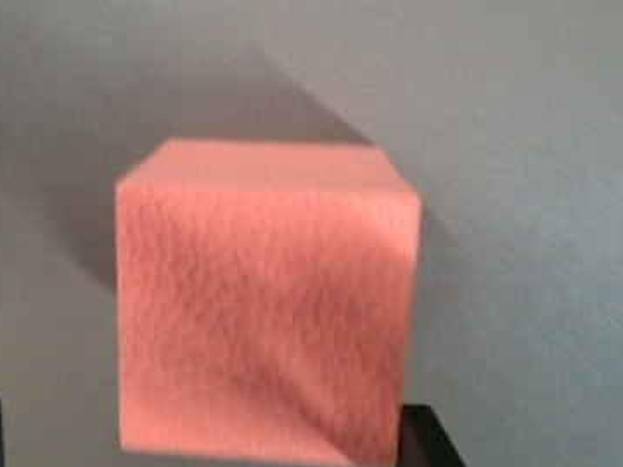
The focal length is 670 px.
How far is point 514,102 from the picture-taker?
18.7 cm

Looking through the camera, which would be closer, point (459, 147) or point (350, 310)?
point (350, 310)

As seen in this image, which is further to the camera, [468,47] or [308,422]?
[468,47]

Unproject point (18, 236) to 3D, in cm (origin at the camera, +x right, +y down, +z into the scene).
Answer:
(-8.9, 0.1, 19.5)

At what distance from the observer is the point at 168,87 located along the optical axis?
0.603 ft

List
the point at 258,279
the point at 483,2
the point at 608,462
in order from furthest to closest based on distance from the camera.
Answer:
the point at 608,462 → the point at 483,2 → the point at 258,279

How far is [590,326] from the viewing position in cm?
20.5

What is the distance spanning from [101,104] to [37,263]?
53mm

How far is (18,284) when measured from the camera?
0.199 metres

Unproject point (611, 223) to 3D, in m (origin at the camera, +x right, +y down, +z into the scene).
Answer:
(0.083, -0.003, 0.196)

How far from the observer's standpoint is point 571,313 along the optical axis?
0.668 feet

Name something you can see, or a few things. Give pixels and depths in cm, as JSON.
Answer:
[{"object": "orange block", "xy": [265, 310], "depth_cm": 13.6}]

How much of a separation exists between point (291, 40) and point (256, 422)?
100mm

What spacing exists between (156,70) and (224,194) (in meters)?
0.070

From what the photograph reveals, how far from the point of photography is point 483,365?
0.682 feet

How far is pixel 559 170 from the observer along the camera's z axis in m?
0.192

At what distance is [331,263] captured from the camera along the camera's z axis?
5.26 inches

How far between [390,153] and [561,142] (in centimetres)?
4.6
